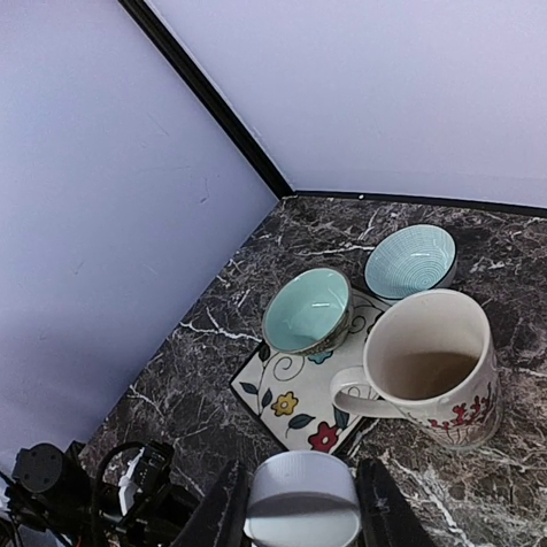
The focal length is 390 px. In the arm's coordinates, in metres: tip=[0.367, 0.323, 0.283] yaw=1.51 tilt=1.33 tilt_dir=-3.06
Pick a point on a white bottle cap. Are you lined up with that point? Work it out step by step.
White bottle cap: at (302, 502)
Where the gripper would land if lowered straight down: (303, 476)
Error right in the picture ≈ 0.004 m
Error up in the picture ≈ -0.010 m
Picture right, in the arm's axes = (cos(yaw), sin(yaw)) = (cos(1.51), sin(1.51)) = (0.061, 0.998)
Picture up, in the arm's axes = (-sin(yaw), cos(yaw)) = (-0.998, 0.061)
Move = error right × picture right + error up × picture up = 0.004 × (0.061, 0.998) + (-0.010) × (-0.998, 0.061) = (0.010, 0.003) m
New position = tip + move = (0.367, 0.323) + (0.010, 0.003) = (0.377, 0.326) m
Length of the move = √(0.010² + 0.003²) = 0.010 m
Lined up (within 0.02 m)? 0.010 < 0.02, so yes
